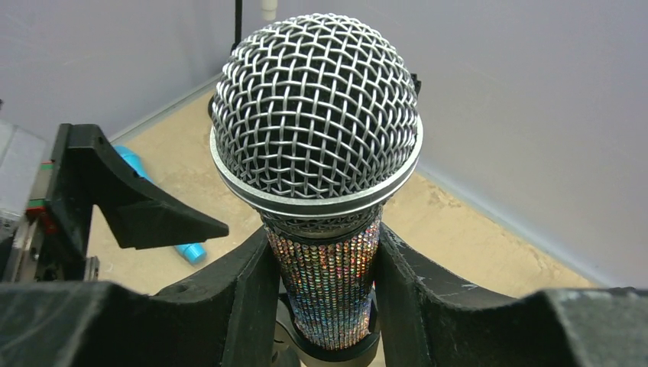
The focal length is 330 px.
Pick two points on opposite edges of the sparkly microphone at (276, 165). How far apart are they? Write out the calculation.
Physical size ≈ 4.6 cm
Endpoints: (211, 147), (387, 197)
Size in the image = √((387 - 211)² + (197 - 147)²) = 183 px
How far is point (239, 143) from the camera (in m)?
0.075
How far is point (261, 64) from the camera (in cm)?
7.2
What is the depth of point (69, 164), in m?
0.182
